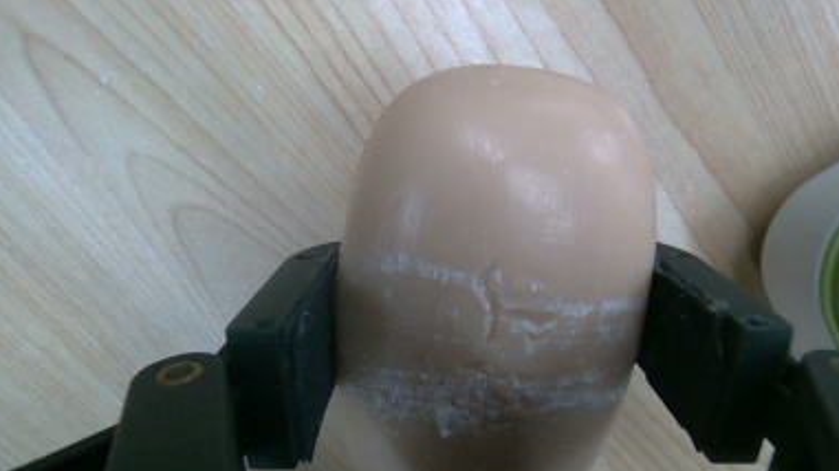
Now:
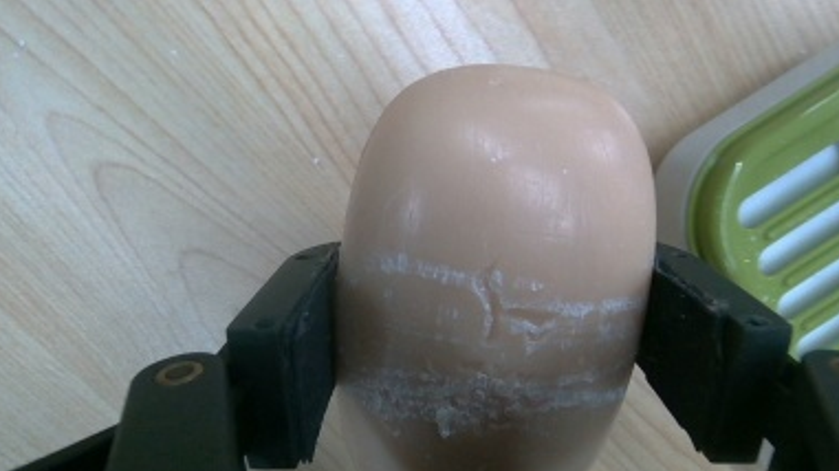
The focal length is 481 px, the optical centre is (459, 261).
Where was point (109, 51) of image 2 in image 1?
[194, 83]
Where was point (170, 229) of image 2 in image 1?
[250, 270]
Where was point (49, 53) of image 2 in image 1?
[134, 86]
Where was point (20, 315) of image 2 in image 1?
[94, 357]
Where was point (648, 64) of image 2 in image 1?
[764, 98]
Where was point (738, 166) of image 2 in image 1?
out of view
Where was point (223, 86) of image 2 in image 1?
[311, 120]
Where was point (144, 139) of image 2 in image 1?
[226, 175]
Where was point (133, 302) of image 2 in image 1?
[208, 345]
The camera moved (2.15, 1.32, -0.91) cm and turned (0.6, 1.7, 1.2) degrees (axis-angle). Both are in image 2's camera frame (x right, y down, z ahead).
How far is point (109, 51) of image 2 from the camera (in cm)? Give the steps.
Match in image 1: (194, 83)
Lens distortion: small
Corrected for the turn = (194, 83) rotated by (-0.6, -1.7, -1.2) degrees = (172, 92)
Parallax in x = 172 - 109 = 63 px
Pixels from centre = 172 - 459 = -287 px
Depth = (focal length * move right - pixels from centre * move ahead) / parallax = (481 * 2.15 - (-287) * (-0.91)) / 63 = (1034.15 - 261.17) / 63 = 772.98 / 63 = 12.3 cm
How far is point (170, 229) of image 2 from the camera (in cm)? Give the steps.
Match in image 1: (250, 270)
Lens distortion: small
Corrected for the turn = (250, 270) rotated by (-0.6, -1.7, -1.2) degrees = (233, 280)
Parallax in x = 233 - 170 = 63 px
Pixels from centre = 233 - 459 = -226 px
Depth = (focal length * move right - pixels from centre * move ahead) / parallax = (481 * 2.15 - (-226) * (-0.91)) / 63 = (1034.15 - 205.66) / 63 = 828.49 / 63 = 13.2 cm
